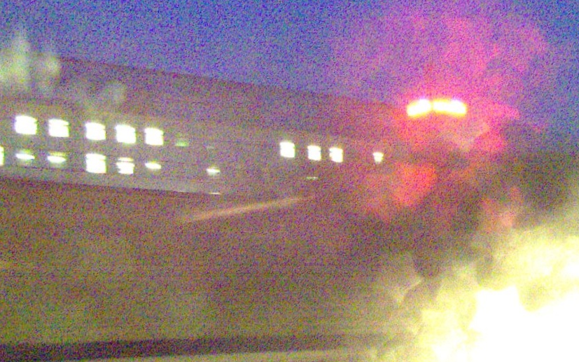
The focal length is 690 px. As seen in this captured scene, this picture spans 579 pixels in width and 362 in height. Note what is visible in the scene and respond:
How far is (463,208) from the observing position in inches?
318

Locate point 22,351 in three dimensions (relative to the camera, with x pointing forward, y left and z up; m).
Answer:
(6.26, 2.29, -1.43)

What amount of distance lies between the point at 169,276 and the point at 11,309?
1354 millimetres

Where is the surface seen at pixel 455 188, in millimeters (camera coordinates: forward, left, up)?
(8189, -2002, -77)

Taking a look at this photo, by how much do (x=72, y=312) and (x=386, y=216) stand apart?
334 centimetres

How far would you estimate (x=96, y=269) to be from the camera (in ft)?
21.4

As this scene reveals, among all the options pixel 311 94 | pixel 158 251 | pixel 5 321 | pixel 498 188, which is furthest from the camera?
pixel 498 188

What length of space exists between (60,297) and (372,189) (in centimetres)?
333

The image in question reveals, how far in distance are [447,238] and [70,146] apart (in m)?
77.8

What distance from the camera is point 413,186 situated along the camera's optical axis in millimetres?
7855

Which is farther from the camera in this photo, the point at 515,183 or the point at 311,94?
the point at 515,183

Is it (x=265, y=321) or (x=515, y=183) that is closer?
(x=265, y=321)

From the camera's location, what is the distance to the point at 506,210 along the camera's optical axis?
8402 mm

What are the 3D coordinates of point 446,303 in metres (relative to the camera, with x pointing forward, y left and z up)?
(7.94, -1.86, -1.38)

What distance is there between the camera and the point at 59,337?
6381 millimetres

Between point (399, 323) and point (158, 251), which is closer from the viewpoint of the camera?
point (158, 251)

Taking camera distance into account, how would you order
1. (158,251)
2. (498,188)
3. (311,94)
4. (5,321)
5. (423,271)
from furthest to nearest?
(498,188) → (423,271) → (311,94) → (158,251) → (5,321)

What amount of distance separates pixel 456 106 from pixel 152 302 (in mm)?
4051

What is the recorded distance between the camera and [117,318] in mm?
6554

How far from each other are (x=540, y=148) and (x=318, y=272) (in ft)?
11.5

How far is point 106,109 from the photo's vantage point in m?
83.0

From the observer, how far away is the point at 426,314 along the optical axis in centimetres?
784

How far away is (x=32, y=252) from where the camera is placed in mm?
6354
